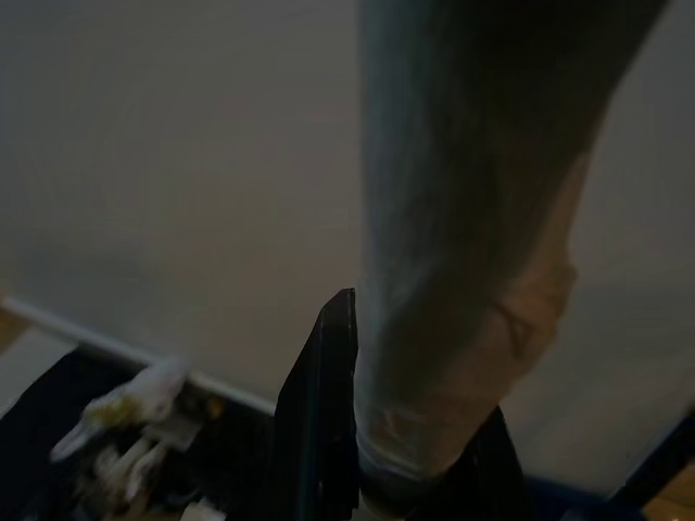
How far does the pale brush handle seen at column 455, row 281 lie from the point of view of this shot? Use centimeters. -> 5.5 cm
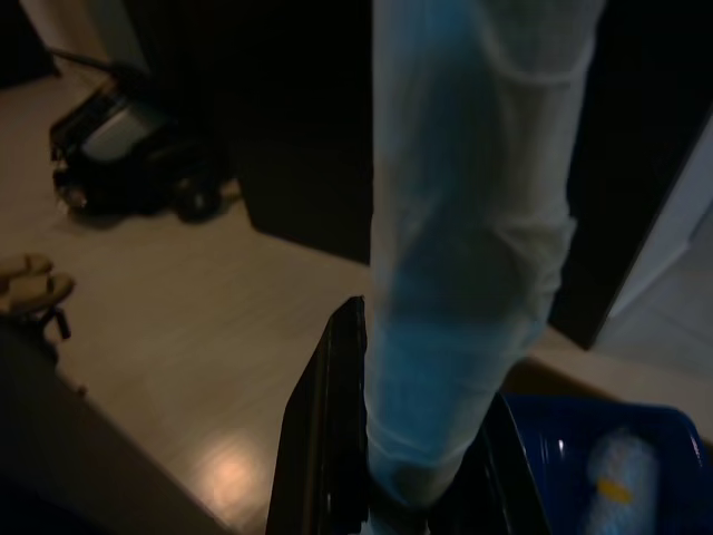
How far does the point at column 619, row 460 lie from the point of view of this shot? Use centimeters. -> 55.5 cm
